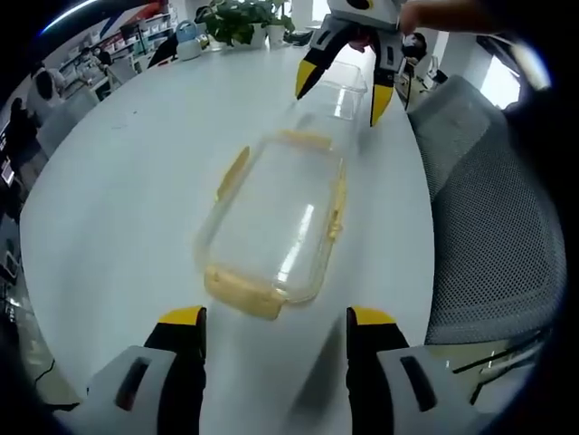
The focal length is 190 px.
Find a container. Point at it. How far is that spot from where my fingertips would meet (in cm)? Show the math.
Where the fingertips would meet: at (281, 293), depth: about 12.4 cm
Container: at (268, 235), depth: about 16.7 cm
Forward = object depth - fingertip depth = 16.7 - 12.4 = 4.3 cm
Right of the fingertips: about -1.2 cm
Down from the fingertips: about -3.7 cm
Total distance = sqrt(forward^2 + right^2 + down^2) = sqrt(4.3^2 + (-1.2)^2 + (-3.7)^2) = 5.8 cm
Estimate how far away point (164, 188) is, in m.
0.191
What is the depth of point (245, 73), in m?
0.367
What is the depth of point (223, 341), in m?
0.123
